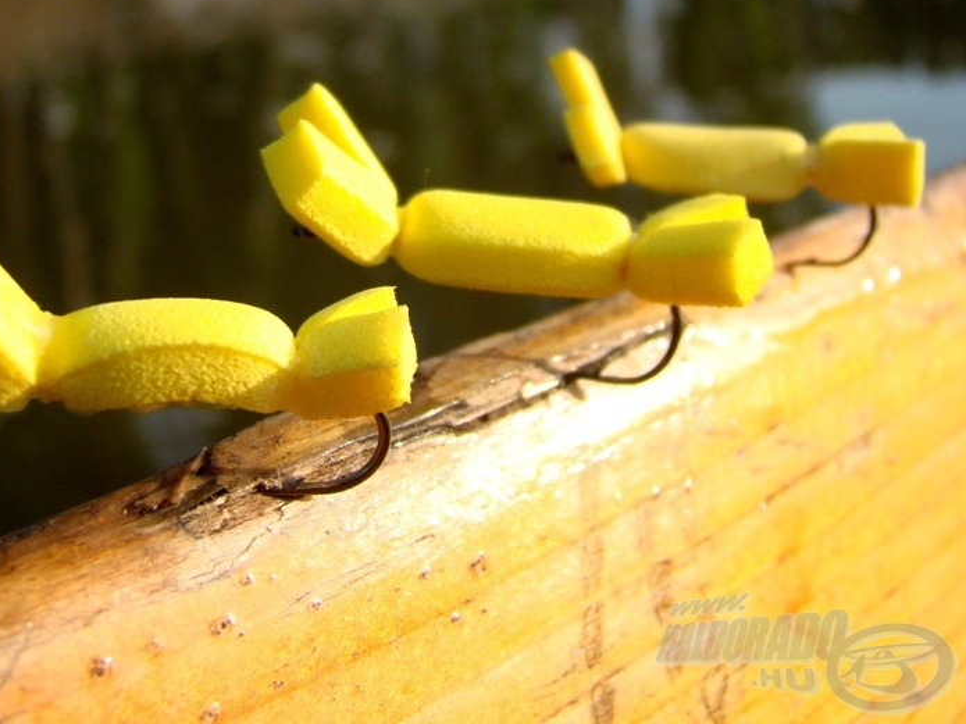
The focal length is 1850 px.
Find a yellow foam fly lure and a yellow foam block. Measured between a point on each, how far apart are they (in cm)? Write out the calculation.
Yellow foam fly lure: pixel (508, 227), depth ≈ 9.5 cm
Yellow foam block: pixel (159, 349), depth ≈ 8.2 cm
Offset across the image ≈ 1.7 cm
Depth offset = 9.5 - 8.2 = 1.3 cm
Straight-line distance = √(offset across the image² + depth offset²) = √(1.7² + 1.3²) = 2.1 cm
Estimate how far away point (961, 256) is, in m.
0.129
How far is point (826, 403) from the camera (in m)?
0.115
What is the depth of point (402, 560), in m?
0.094
